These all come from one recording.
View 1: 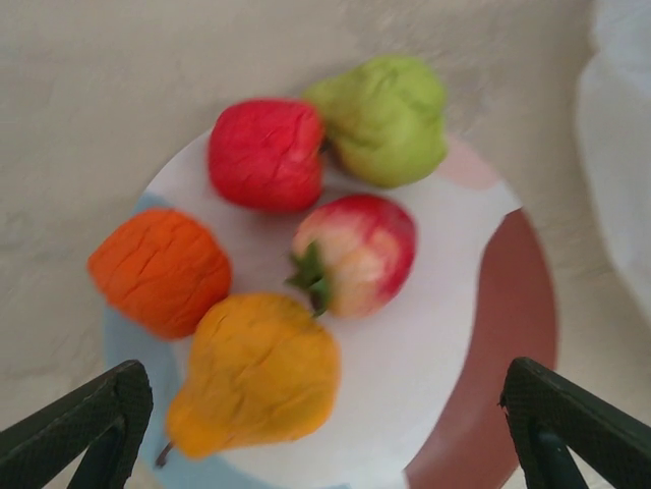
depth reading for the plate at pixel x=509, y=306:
22.9 centimeters
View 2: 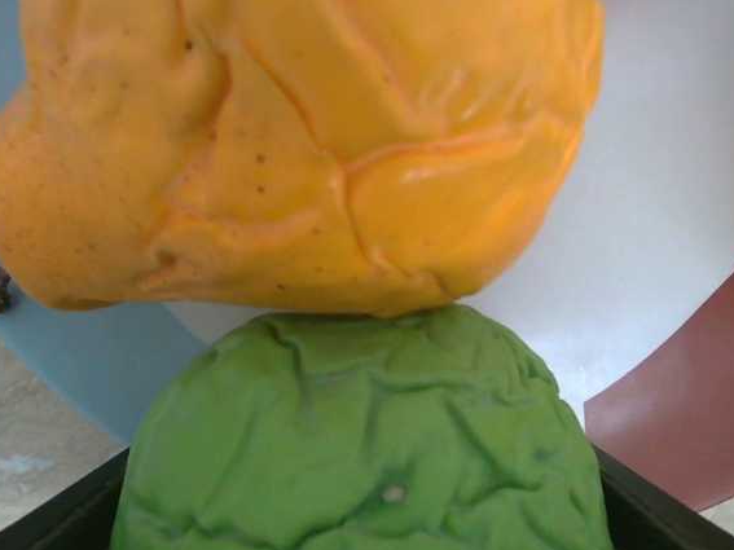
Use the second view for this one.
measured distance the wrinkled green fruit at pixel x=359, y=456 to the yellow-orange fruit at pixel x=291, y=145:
3.6 centimeters
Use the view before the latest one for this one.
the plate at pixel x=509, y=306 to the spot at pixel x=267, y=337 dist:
14.7 centimeters
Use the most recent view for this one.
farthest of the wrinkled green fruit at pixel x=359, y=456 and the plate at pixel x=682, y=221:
the plate
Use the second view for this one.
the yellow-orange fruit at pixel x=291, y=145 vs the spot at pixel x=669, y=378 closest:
the yellow-orange fruit at pixel x=291, y=145
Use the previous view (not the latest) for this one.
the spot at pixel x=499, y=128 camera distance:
26.4 centimeters
